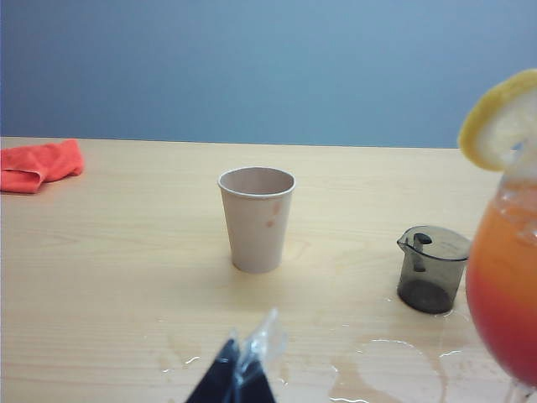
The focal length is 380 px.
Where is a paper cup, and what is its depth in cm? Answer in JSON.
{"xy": [258, 218], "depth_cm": 35.6}
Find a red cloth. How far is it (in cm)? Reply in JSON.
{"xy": [38, 164], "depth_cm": 57.0}
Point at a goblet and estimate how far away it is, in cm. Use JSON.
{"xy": [507, 295], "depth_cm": 14.5}
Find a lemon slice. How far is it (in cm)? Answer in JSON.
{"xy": [500, 122], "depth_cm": 14.8}
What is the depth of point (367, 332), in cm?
32.4
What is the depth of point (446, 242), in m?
0.362
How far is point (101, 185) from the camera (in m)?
0.576
